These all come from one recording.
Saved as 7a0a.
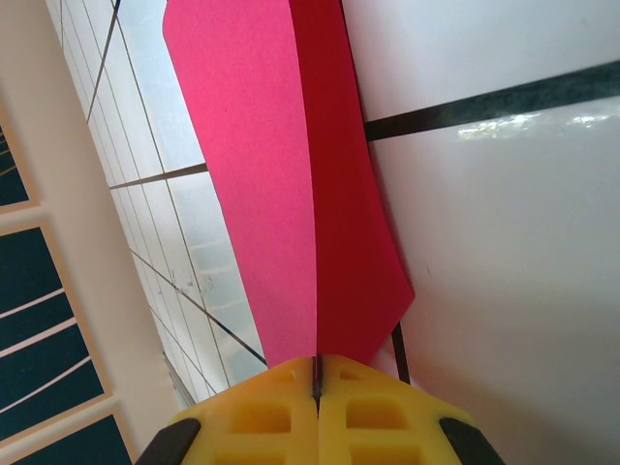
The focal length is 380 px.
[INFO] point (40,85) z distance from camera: 56.8 centimeters
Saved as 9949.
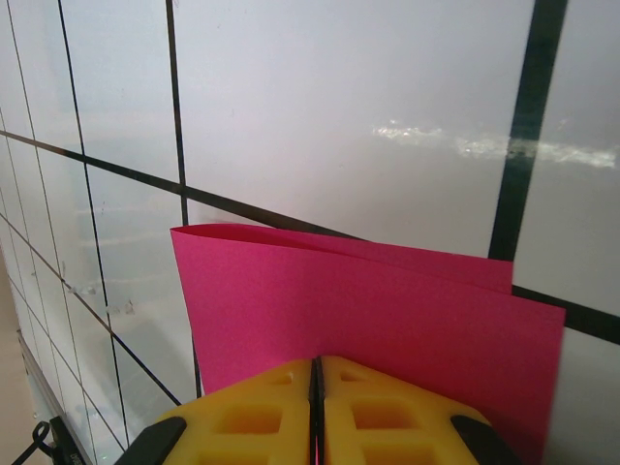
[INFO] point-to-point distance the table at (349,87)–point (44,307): 41.5 centimeters
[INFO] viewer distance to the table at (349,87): 7.3 centimeters
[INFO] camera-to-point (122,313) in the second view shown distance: 20.1 centimeters
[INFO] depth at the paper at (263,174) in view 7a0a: 11.7 centimeters
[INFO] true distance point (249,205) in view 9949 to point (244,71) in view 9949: 3.4 centimeters
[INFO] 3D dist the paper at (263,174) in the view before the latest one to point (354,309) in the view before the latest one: 5.3 centimeters
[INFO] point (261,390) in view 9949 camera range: 7.2 centimeters
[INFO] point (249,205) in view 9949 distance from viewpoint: 10.3 centimeters
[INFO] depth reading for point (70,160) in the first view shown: 59.3 centimeters
